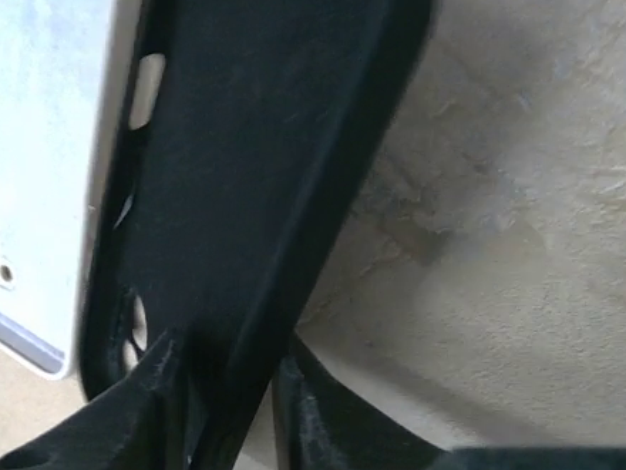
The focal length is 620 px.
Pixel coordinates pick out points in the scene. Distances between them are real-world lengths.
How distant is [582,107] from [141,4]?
0.349 ft

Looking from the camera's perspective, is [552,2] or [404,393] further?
[404,393]

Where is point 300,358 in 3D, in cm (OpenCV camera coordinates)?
(-0.3, 2.4, 11.9)

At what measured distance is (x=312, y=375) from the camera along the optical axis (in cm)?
11.1

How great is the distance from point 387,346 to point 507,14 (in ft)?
0.246

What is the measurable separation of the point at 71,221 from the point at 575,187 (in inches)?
5.55

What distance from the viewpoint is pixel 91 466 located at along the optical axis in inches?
2.60

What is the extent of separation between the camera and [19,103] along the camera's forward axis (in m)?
0.187

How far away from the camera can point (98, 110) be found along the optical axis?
0.561ft

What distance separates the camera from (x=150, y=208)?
6.35 inches

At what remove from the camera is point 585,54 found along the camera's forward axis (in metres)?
0.120

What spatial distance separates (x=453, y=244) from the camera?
0.138 metres

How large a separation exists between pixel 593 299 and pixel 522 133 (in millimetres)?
35

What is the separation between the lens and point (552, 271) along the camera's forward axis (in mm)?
130

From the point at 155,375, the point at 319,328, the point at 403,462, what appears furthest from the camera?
the point at 319,328

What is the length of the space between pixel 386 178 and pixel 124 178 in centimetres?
7.4

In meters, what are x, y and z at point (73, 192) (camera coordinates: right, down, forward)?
(-0.074, -0.013, 0.186)

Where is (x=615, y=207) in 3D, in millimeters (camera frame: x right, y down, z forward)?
(56, -5, 123)

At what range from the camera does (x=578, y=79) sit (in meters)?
0.121

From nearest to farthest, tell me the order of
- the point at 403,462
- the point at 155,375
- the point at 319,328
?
the point at 403,462 → the point at 155,375 → the point at 319,328

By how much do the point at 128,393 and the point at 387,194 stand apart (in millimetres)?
73

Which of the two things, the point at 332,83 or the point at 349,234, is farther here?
the point at 349,234
